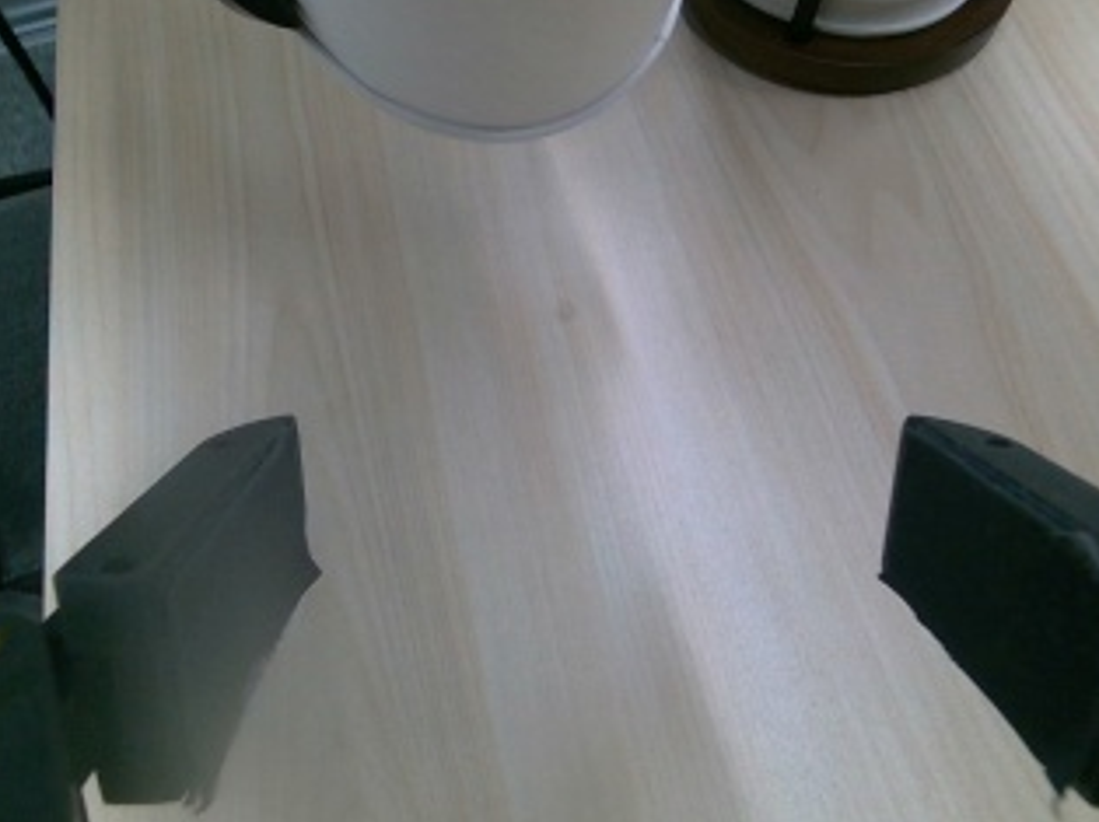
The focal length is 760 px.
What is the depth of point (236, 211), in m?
0.24
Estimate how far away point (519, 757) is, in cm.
17.7
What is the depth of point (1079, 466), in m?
0.19
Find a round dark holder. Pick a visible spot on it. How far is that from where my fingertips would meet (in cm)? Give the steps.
Where the fingertips would meet: at (587, 452), depth ≈ 11.2 cm
Round dark holder: at (813, 61), depth ≈ 23.2 cm
Forward = object depth − fingertip depth = 23.2 − 11.2 = 12.0 cm
Right of the fingertips ≈ 7.9 cm
Down from the fingertips ≈ -11.3 cm
Straight-line distance = √(forward² + right² + down²) = √(12.0² + 7.9² + (-11.3)²) = 18.3 cm
